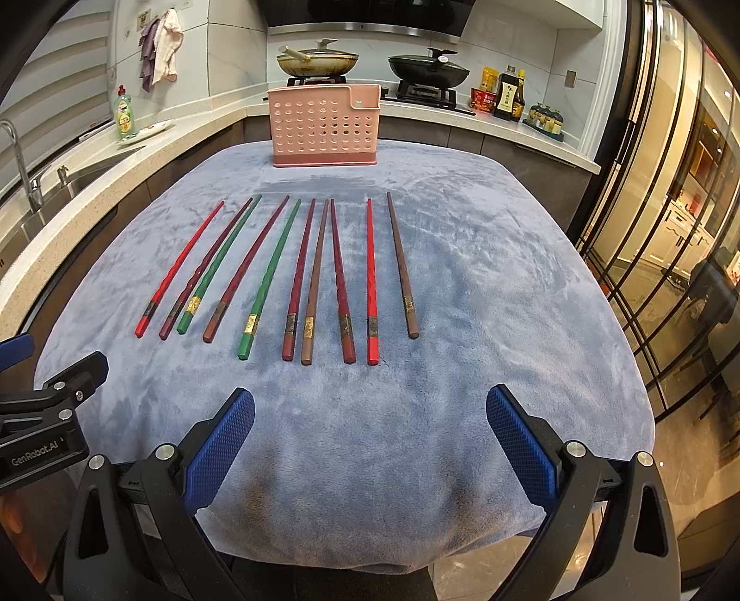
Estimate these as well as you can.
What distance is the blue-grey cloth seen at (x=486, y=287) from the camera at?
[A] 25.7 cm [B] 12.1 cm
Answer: A
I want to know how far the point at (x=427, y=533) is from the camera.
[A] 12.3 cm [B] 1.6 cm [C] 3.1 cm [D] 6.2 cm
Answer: A
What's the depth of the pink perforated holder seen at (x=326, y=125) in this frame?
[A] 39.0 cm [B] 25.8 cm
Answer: A
